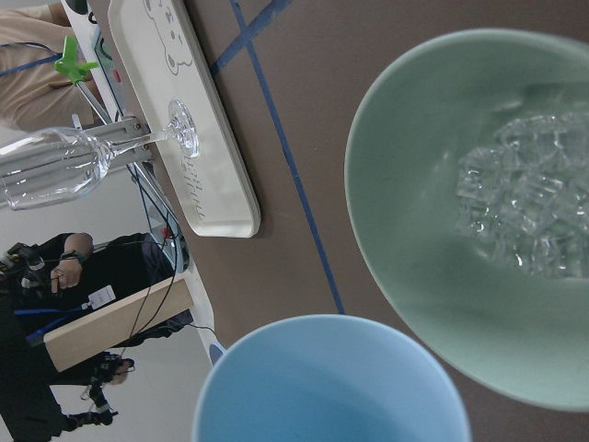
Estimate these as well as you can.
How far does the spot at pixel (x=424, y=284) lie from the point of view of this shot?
about 8.2 inches
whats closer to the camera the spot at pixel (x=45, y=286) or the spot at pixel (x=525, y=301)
the spot at pixel (x=525, y=301)
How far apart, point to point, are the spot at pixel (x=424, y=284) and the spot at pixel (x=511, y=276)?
about 1.5 inches
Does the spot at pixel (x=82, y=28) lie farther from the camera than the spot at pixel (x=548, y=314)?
yes
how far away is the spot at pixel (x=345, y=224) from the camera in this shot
about 12.6 inches
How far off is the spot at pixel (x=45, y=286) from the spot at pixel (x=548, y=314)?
about 55.4 inches
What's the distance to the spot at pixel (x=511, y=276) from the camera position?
about 7.8 inches
